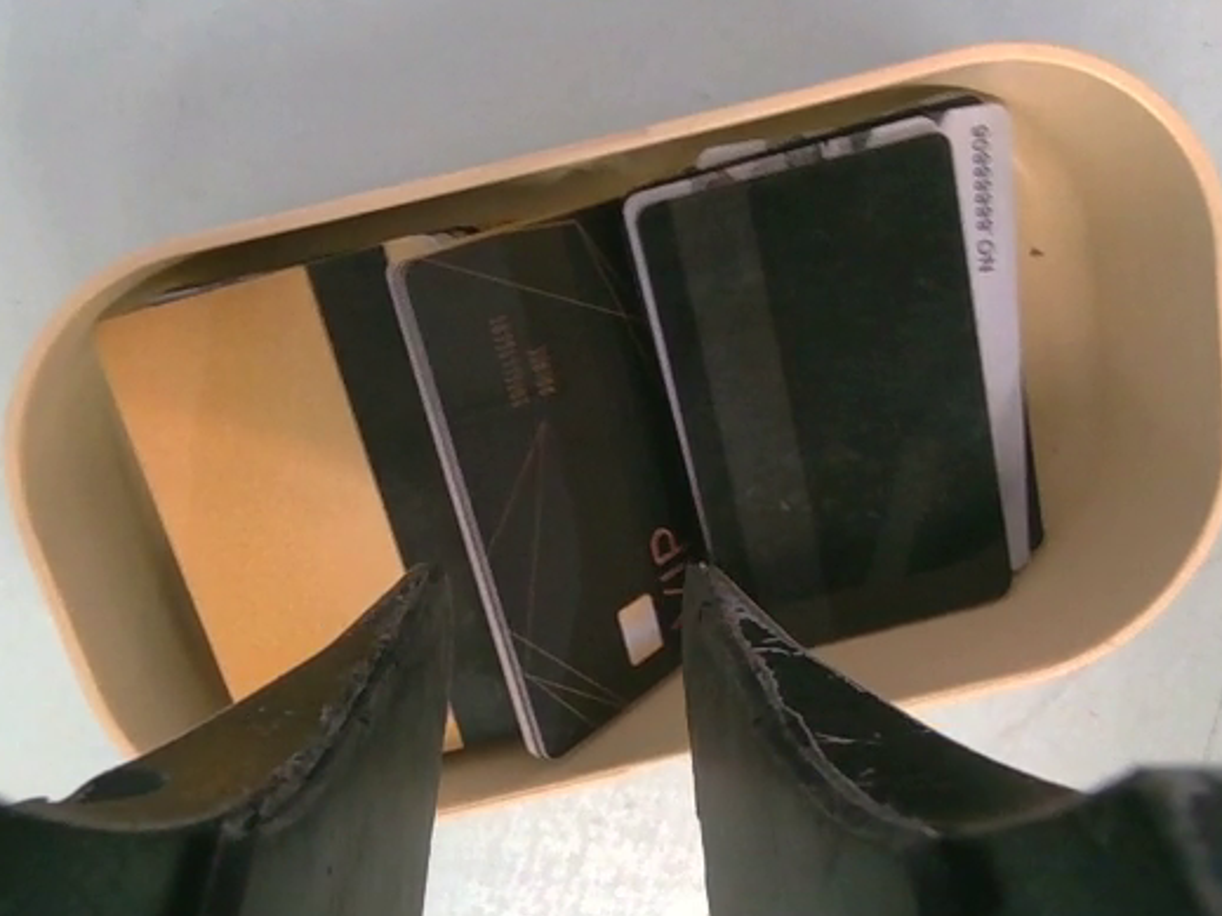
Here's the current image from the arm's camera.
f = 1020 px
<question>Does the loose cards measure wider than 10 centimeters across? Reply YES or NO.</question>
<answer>NO</answer>
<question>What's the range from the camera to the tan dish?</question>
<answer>~16.0 centimeters</answer>
